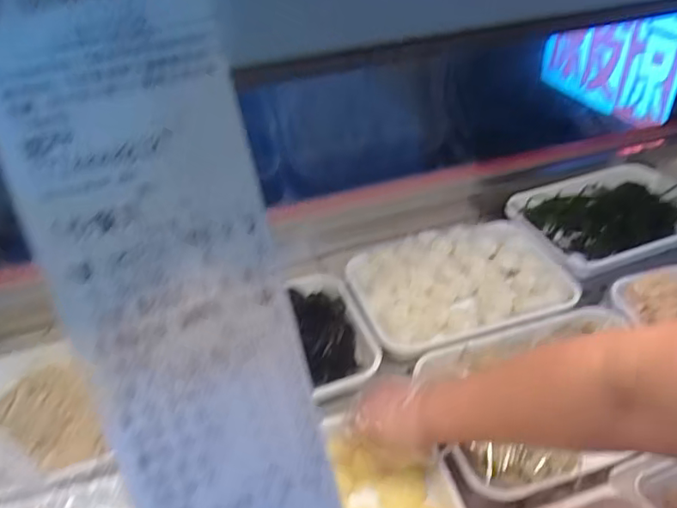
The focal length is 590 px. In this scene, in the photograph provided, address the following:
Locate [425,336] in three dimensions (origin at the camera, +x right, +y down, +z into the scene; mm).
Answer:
(112, 106, 753)

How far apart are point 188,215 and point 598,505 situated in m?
0.519

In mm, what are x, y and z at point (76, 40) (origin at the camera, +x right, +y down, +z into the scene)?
(-60, -49, 138)

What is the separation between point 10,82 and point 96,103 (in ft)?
0.059

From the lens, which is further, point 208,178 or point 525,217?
point 525,217

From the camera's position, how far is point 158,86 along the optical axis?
145 mm

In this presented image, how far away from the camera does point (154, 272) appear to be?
0.151m

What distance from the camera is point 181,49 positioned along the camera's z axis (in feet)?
0.471

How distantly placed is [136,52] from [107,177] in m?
0.030

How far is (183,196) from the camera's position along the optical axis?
0.499ft

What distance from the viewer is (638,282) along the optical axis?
2.542 feet

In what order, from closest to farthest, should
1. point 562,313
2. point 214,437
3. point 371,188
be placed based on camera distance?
point 214,437, point 562,313, point 371,188

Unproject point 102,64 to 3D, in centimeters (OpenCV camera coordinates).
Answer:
(-5.5, -4.4, 14.0)

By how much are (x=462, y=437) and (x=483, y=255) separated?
37.6 centimetres

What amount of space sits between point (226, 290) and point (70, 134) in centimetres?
5.3

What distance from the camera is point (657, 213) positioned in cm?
92.5

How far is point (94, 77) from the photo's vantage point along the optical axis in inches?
5.49

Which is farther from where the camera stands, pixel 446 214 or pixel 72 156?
pixel 446 214

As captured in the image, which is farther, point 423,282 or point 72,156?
point 423,282

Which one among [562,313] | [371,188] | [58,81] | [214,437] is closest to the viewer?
[58,81]

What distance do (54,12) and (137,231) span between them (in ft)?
0.172

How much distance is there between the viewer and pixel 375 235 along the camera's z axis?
93.9 cm

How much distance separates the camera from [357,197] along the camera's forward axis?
933mm
